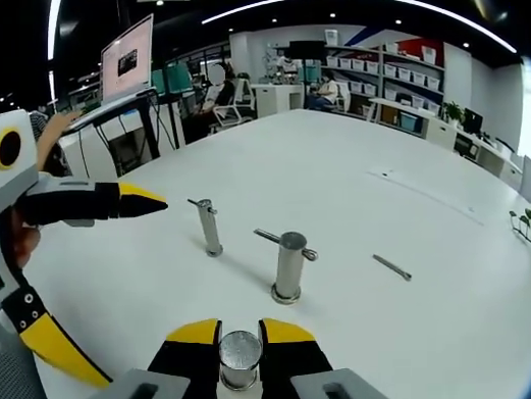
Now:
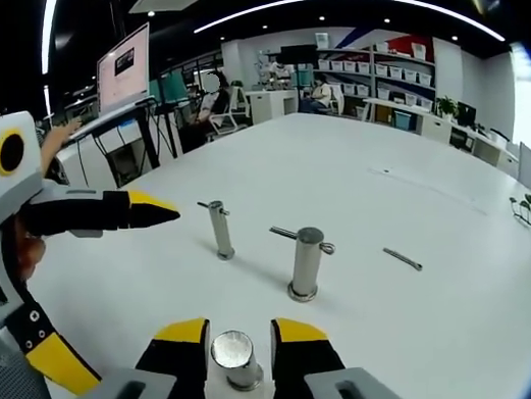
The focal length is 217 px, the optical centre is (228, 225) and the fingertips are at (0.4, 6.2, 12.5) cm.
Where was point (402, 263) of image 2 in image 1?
[391, 271]
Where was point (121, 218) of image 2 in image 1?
[112, 209]
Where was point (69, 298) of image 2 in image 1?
[64, 284]
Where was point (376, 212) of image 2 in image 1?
[369, 217]
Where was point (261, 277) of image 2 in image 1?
[247, 276]
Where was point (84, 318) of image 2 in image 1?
[77, 303]
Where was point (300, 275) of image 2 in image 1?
[283, 278]
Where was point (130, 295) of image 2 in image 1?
[121, 285]
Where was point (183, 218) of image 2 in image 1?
[172, 210]
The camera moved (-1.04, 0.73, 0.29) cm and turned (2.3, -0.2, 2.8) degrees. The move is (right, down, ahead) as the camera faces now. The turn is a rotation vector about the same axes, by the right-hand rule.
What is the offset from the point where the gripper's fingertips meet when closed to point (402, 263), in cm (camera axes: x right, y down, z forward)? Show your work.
Same point in image 1: (391, 271)
Lens distortion: too large to triangulate
Estimated depth ≈ 17.2 cm
Right of the camera ≈ 18.6 cm
Down from the camera ≈ 4.0 cm
Offset = (right, down, depth) - fingertips = (18.6, 4.0, 17.2) - (0.4, 6.2, 12.5) = (18.2, -2.2, 4.7) cm
Would closing now pinch that exact spot? no
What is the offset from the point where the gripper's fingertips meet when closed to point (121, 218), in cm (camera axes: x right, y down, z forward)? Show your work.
Same point in image 1: (112, 209)
Lens distortion: too large to triangulate
Estimated depth ≈ 16.3 cm
Right of the camera ≈ -8.8 cm
Down from the camera ≈ -0.6 cm
Offset = (right, down, depth) - fingertips = (-8.8, -0.6, 16.3) - (0.4, 6.2, 12.5) = (-9.2, -6.8, 3.8) cm
Would closing now pinch that exact spot? no
